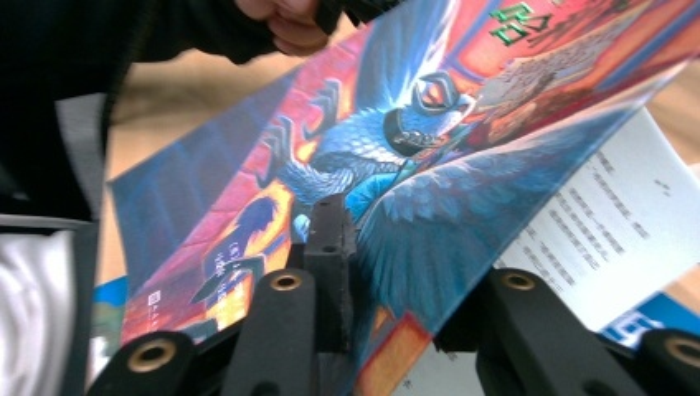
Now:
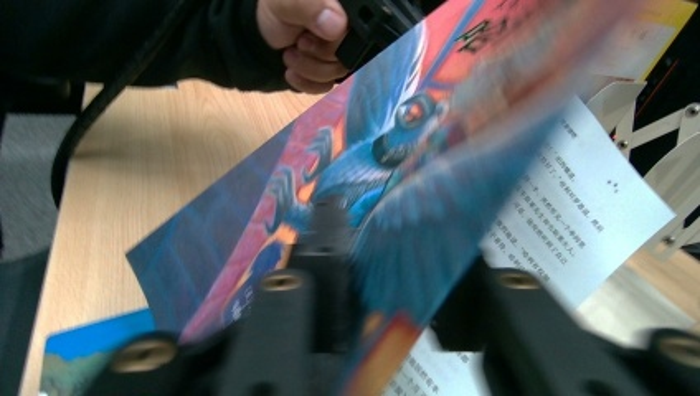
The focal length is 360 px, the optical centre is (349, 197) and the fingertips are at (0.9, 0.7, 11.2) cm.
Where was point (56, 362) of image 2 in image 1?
[107, 308]
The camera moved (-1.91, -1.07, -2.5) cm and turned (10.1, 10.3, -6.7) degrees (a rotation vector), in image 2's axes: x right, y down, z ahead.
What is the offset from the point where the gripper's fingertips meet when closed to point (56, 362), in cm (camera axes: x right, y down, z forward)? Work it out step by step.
Match in image 1: (107, 308)
Lens distortion: small
With the camera's turn undone = (107, 308) rotated by (-10.1, -10.3, 6.7) degrees = (-45, 367)
Shift in x = -45 - 56 = -101 px
Pixels from centre = -45 - 349 = -394 px
Depth = (focal length * move right - pixels from centre * move ahead) / shift = (360 * (-1.91) - (-394) * (-2.5)) / (-101) = (-687.6 - 985) / (-101) = -1672.6 / (-101) = 16.6 cm
Right of the camera = (x - centre x) * depth / focal length = (56 - 349) * 16.6 / 360 = -13.5 cm
Down from the camera = (y - centre y) * depth / focal length = (362 - 197) * 16.6 / 360 = 7.6 cm
From the fingertips = (right, down, depth) - fingertips = (-13.5, 7.6, 16.6) - (0.9, 0.7, 11.2) = (-14.4, 6.9, 5.4) cm
Between the fingers? no
